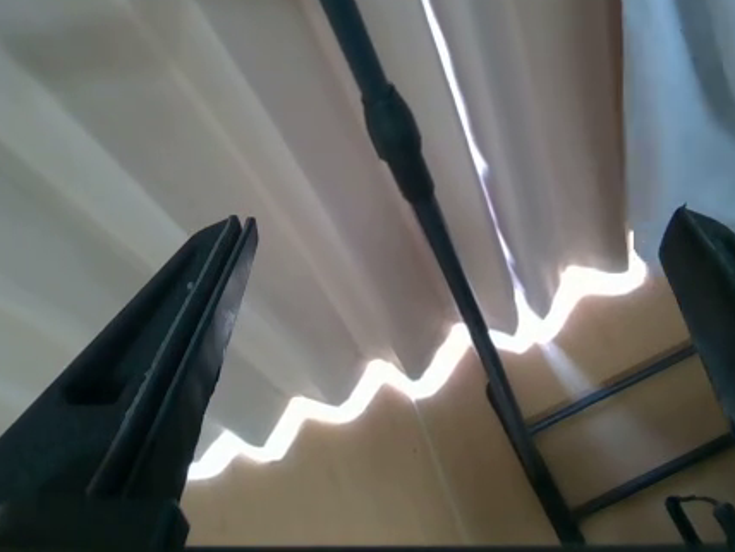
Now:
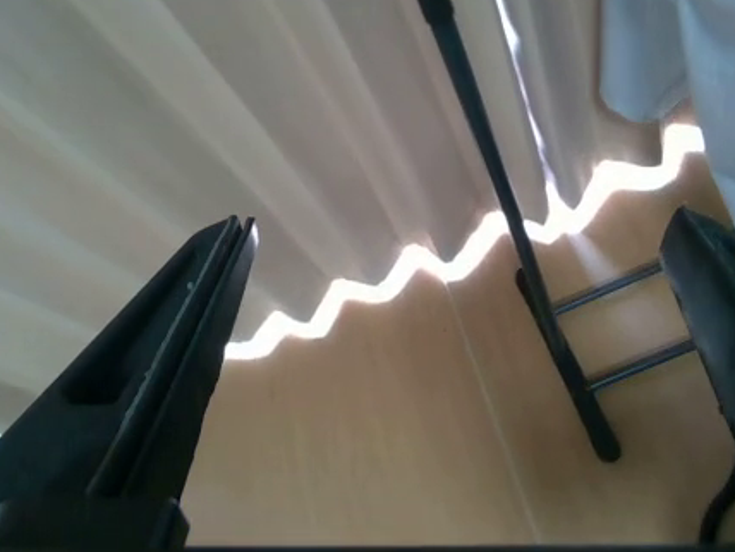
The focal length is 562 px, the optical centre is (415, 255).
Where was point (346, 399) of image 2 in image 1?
[305, 531]
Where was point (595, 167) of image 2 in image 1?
[562, 273]
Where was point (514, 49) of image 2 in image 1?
[481, 171]
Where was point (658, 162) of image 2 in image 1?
[624, 268]
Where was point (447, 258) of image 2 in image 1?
[414, 374]
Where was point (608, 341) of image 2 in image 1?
[587, 460]
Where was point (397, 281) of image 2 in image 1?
[360, 399]
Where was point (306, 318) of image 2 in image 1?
[260, 442]
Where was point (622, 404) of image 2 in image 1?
[605, 532]
